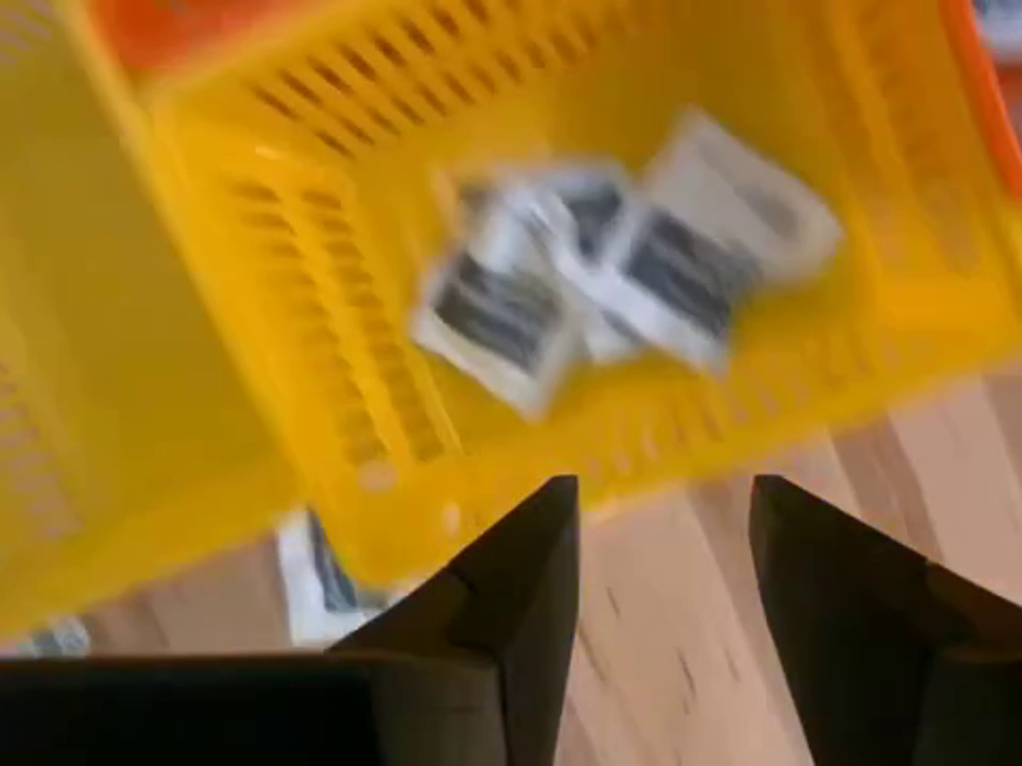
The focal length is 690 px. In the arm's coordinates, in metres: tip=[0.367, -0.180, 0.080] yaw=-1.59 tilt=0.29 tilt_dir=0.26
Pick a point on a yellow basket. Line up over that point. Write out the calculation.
Yellow basket: pixel (629, 411)
Going straight down, the gripper lands at: (674, 460)
Gap right in the picture ≈ -0.012 m
Gap up in the picture ≈ 0.006 m
Picture right, in the arm's axes = (cos(yaw), sin(yaw)) = (cos(-1.59), sin(-1.59)) = (-0.019, -1.000)
Picture up, in the arm's axes = (-sin(yaw), cos(yaw)) = (1.000, -0.019)
Move = gap right × picture right + gap up × picture up = -0.012 × (-0.019, -1.000) + 0.006 × (1.000, -0.019) = (0.006, 0.012) m
Goal = tip + move = (0.367, -0.180) + (0.006, 0.012) = (0.373, -0.168) m
Length of the move = √(0.006² + 0.012²) = 0.013 m
Lined up to begin with (within 0.02 m)? 0.013 < 0.02, so yes
